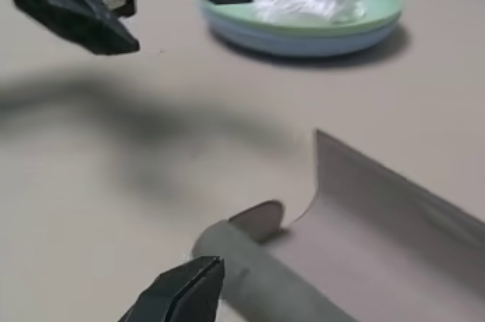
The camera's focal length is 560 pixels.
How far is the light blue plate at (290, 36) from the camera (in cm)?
49.8
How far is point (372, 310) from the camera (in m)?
0.262
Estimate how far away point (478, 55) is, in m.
0.520
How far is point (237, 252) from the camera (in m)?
0.252
